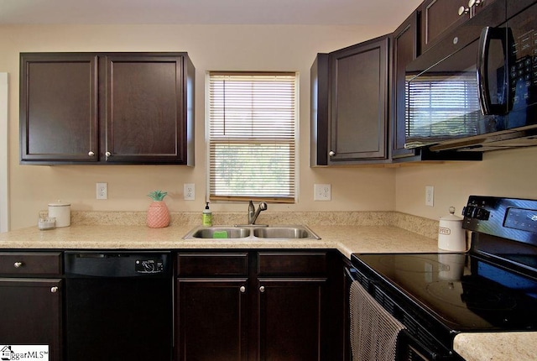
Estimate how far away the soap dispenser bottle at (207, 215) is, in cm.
209.8
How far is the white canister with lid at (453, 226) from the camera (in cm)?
143.7
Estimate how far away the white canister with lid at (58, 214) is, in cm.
204.7
